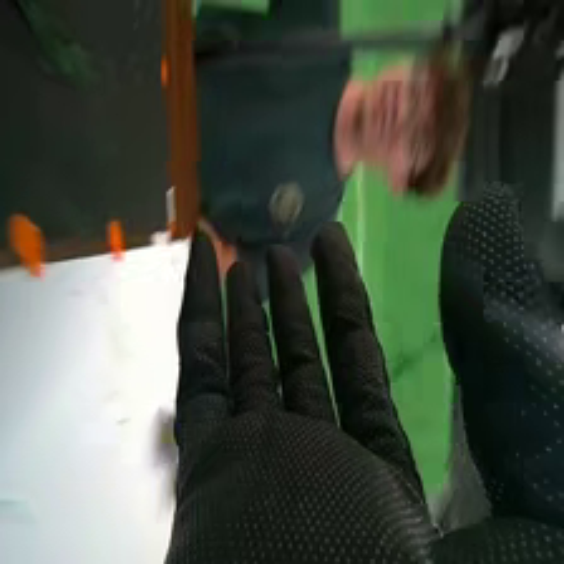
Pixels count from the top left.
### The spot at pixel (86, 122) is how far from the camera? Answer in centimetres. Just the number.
21.2

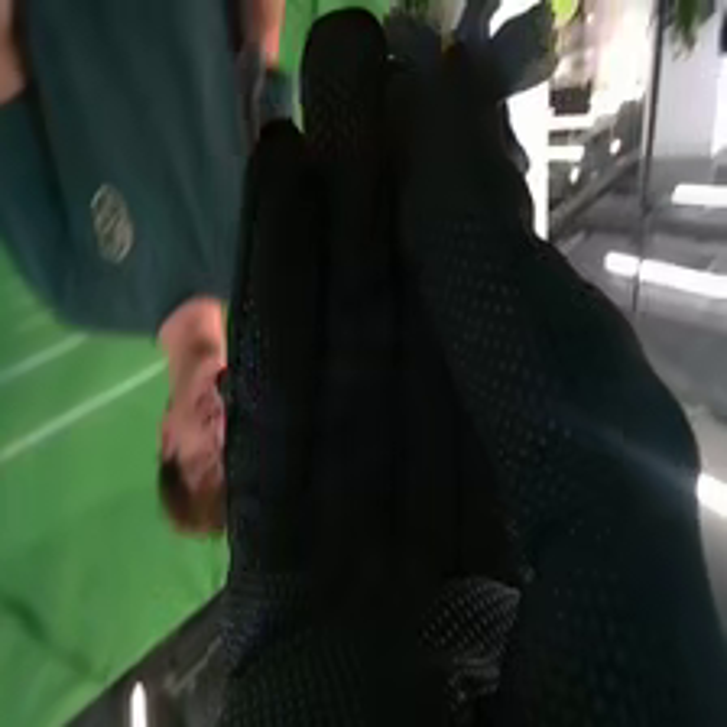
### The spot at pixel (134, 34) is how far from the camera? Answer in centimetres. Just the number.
62.7

